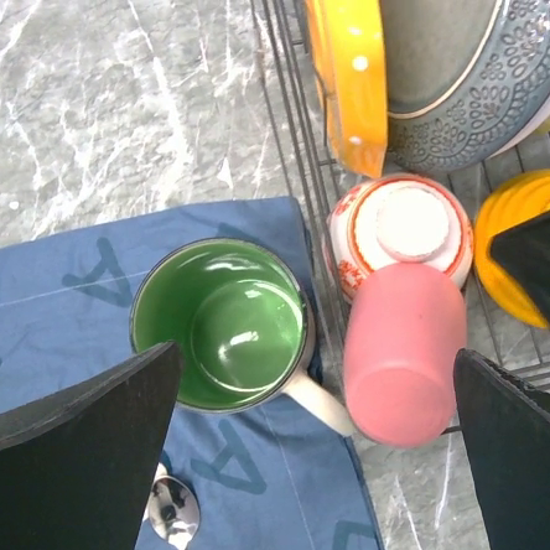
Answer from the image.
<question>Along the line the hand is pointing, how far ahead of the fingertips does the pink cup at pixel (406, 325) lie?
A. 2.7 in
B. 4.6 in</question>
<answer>A. 2.7 in</answer>
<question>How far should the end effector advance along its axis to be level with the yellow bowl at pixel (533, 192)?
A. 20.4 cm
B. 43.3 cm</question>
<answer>A. 20.4 cm</answer>
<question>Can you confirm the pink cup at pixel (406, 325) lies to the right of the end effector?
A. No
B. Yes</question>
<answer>B. Yes</answer>
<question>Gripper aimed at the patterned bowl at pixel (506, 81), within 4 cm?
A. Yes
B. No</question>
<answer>B. No</answer>
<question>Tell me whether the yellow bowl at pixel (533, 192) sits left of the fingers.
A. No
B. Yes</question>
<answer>A. No</answer>
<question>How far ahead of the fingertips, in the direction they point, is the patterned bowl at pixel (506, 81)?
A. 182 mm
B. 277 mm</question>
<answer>A. 182 mm</answer>
